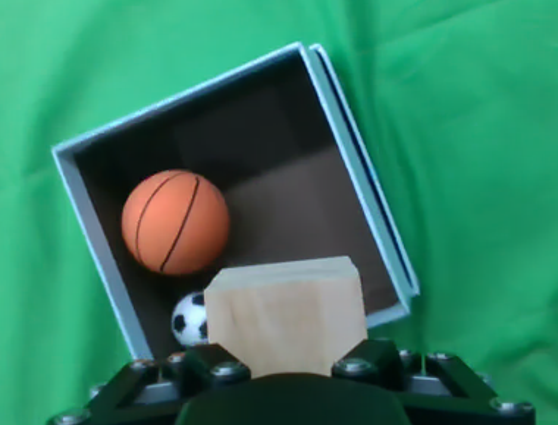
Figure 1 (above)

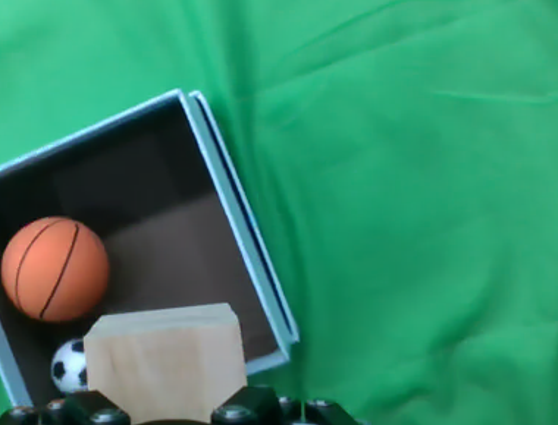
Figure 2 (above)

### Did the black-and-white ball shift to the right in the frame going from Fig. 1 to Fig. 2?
no

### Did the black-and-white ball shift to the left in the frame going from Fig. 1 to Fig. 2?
yes

